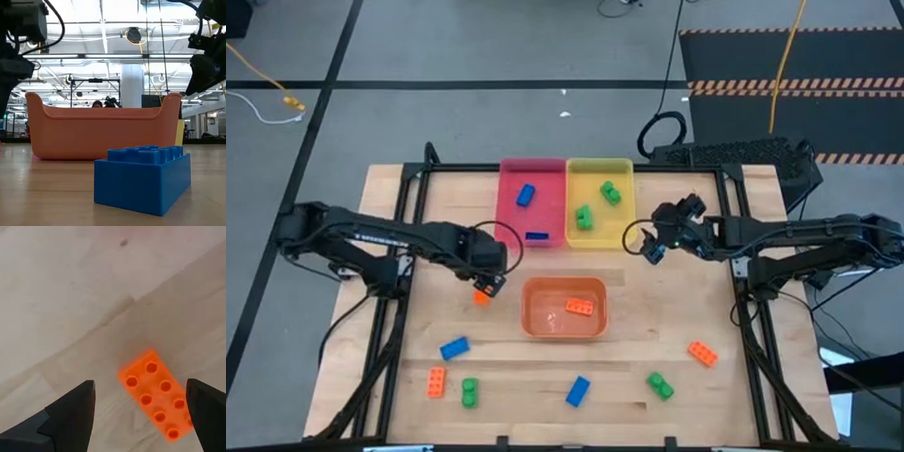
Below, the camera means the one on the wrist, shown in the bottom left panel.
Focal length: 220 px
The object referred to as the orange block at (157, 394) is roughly 6.4 cm long.
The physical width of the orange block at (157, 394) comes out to 3.1 cm.
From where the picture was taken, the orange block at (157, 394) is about 15.0 cm away.
